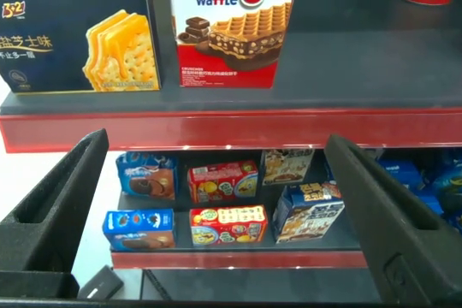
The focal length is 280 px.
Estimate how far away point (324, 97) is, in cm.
27.4
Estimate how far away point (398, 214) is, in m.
0.085
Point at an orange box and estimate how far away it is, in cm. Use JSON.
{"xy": [222, 225], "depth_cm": 52.1}
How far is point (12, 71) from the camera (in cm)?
27.2
